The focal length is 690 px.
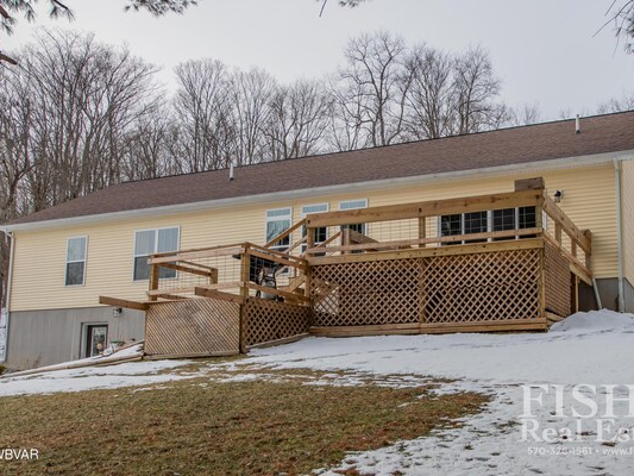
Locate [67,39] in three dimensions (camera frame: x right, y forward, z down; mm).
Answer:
(-10472, 29036, -8307)

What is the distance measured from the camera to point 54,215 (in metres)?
19.3

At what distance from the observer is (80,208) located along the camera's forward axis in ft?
64.4

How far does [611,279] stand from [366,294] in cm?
483

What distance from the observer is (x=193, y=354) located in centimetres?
1125

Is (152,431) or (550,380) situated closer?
(152,431)

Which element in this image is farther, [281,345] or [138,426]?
[281,345]

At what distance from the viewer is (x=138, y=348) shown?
1331 centimetres

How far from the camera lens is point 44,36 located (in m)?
28.8

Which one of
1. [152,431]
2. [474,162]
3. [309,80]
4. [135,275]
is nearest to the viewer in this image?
[152,431]

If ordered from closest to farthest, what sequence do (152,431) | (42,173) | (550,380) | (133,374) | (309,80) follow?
(152,431) → (550,380) → (133,374) → (42,173) → (309,80)

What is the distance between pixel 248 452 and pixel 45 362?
615 inches

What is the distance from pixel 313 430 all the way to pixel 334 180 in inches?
453

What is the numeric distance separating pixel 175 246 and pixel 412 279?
8.14 meters

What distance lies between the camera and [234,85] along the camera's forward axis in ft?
110

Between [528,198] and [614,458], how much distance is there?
694 centimetres

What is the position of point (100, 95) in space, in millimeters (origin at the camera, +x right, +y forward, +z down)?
(-9159, 29280, -6017)

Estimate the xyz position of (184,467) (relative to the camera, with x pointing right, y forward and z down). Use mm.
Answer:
(-820, 4288, 1422)

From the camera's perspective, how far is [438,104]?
3087 centimetres

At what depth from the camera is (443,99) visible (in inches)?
1222

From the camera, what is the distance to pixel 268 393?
6.76 metres

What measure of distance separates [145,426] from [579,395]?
351 cm

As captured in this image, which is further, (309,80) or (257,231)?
(309,80)
